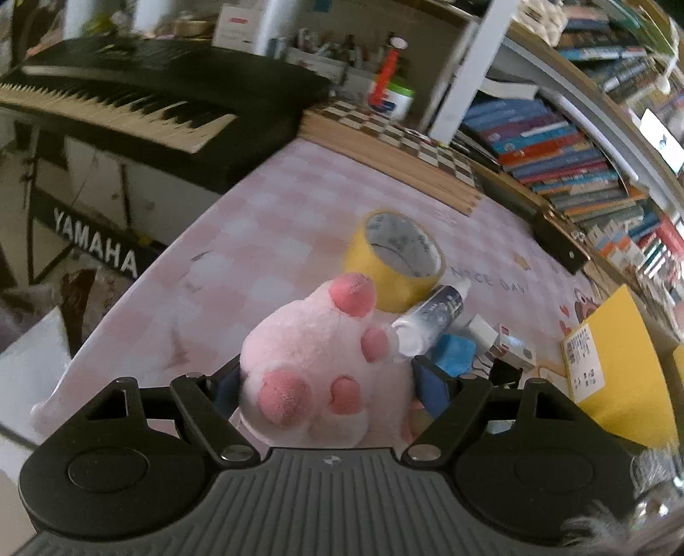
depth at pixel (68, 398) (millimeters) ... 136
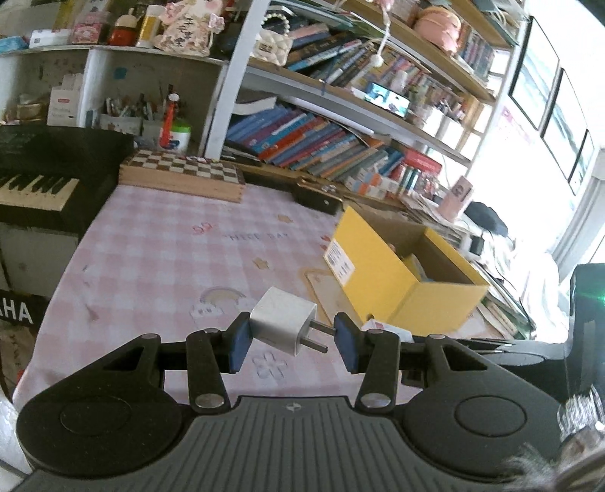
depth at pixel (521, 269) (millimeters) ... 1588
